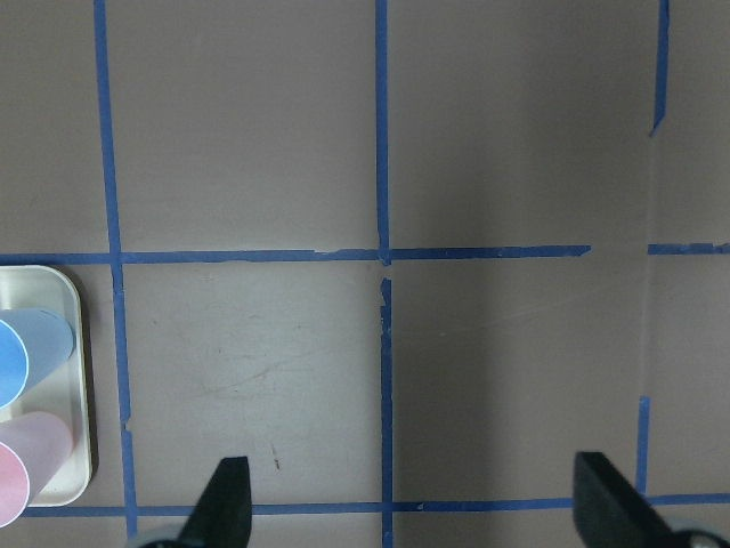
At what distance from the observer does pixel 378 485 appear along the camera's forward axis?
505mm

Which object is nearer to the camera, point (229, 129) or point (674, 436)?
point (229, 129)

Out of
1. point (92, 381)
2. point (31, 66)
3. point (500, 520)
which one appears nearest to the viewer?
point (31, 66)

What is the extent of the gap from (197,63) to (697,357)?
0.514 meters

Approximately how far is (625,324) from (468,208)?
0.592 feet

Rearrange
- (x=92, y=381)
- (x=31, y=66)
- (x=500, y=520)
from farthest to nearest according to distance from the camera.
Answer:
1. (x=500, y=520)
2. (x=92, y=381)
3. (x=31, y=66)

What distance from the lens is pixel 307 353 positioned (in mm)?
483

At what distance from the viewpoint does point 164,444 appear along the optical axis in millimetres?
493

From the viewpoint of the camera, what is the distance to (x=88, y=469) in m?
0.485

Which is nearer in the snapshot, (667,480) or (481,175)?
(481,175)

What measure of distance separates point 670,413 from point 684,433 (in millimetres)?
26

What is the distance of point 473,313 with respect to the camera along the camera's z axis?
48.0 cm

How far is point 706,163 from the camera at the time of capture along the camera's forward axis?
1.520ft

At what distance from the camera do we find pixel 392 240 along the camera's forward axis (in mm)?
468

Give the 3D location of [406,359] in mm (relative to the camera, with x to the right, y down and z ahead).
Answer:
(29, 78, 486)

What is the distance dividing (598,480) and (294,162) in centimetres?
38.5

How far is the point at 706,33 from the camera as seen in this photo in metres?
0.445

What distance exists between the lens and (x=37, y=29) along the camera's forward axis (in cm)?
43.4

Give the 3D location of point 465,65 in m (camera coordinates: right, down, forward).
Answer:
(0.077, -0.174, 0.446)

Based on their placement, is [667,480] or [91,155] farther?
[667,480]

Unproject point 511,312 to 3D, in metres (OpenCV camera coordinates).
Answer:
(0.124, 0.035, 0.481)

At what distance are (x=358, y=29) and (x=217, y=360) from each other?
1.019 feet

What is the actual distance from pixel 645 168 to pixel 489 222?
0.465 ft
